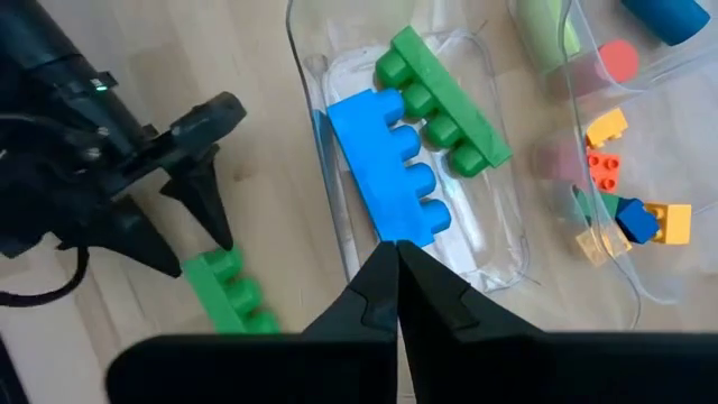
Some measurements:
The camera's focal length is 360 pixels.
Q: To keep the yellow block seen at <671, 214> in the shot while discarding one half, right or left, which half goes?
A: left
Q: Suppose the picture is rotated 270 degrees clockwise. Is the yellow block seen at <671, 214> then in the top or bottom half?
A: top
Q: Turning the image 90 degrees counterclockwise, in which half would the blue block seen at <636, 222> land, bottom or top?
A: top
